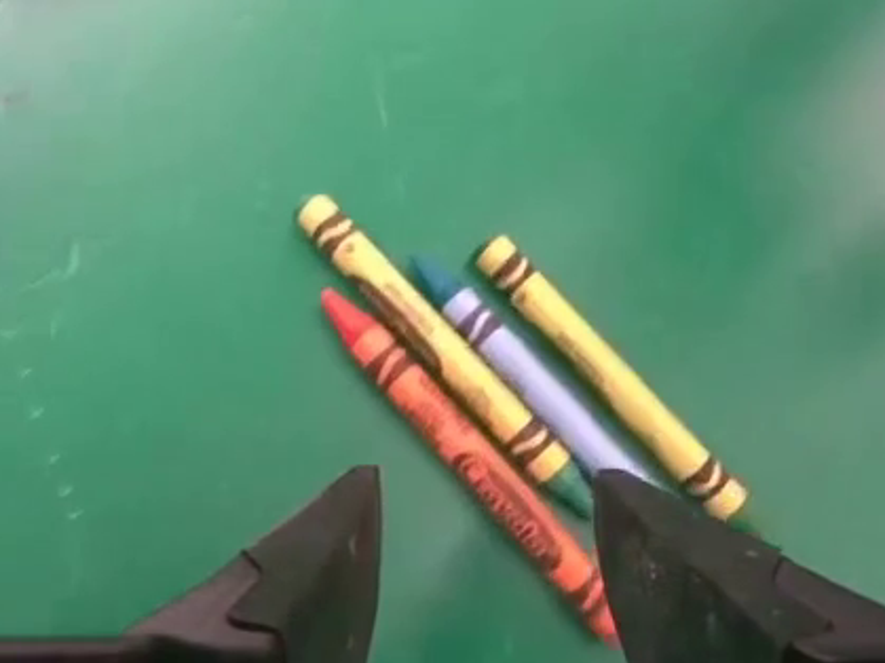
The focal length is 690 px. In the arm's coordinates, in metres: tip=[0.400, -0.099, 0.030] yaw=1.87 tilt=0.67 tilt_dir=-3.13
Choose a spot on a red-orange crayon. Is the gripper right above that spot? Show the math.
Red-orange crayon: at (510, 499)
Spot straight below the gripper: (445, 515)
Offset right in the picture ≈ 0.011 m
Offset up in the picture ≈ 0.003 m
Picture right, in the arm's axes = (cos(yaw), sin(yaw)) = (cos(1.87), sin(1.87)) = (-0.295, 0.956)
Picture up, in the arm's axes = (-sin(yaw), cos(yaw)) = (-0.956, -0.295)
Move = offset right × picture right + offset up × picture up = 0.011 × (-0.295, 0.956) + 0.003 × (-0.956, -0.295) = (-0.006, 0.010) m
Goal = tip + move = (0.400, -0.099) + (-0.006, 0.010) = (0.394, -0.089) m
Length of the move = √((-0.006)² + 0.010²) = 0.012 m
Lined up (within 0.02 m)? 0.012 < 0.02, so yes
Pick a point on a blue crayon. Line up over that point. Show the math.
Blue crayon: at (495, 341)
Spot straight below the gripper: (445, 515)
Offset right in the picture ≈ 0.009 m
Offset up in the picture ≈ 0.037 m
Picture right, in the arm's axes = (cos(yaw), sin(yaw)) = (cos(1.87), sin(1.87)) = (-0.295, 0.956)
Picture up, in the arm's axes = (-sin(yaw), cos(yaw)) = (-0.956, -0.295)
Move = offset right × picture right + offset up × picture up = 0.009 × (-0.295, 0.956) + 0.037 × (-0.956, -0.295) = (-0.038, -0.002) m
Goal = tip + move = (0.400, -0.099) + (-0.038, -0.002) = (0.362, -0.101) m
Length of the move = √((-0.038)² + (-0.002)²) = 0.038 m
Lined up before moving (within 0.02 m)? 0.038 ≥ 0.02, so no
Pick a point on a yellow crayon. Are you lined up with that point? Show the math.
Yellow crayon: at (691, 465)
Spot straight below the gripper: (445, 515)
Offset right in the picture ≈ 0.051 m
Offset up in the picture ≈ 0.010 m
Picture right, in the arm's axes = (cos(yaw), sin(yaw)) = (cos(1.87), sin(1.87)) = (-0.295, 0.956)
Picture up, in the arm's axes = (-sin(yaw), cos(yaw)) = (-0.956, -0.295)
Move = offset right × picture right + offset up × picture up = 0.051 × (-0.295, 0.956) + 0.010 × (-0.956, -0.295) = (-0.025, 0.046) m
Goal = tip + move = (0.400, -0.099) + (-0.025, 0.046) = (0.375, -0.053) m
Length of the move = √((-0.025)² + 0.046²) = 0.052 m
Lined up (within 0.02 m)? 0.052 ≥ 0.02, so no
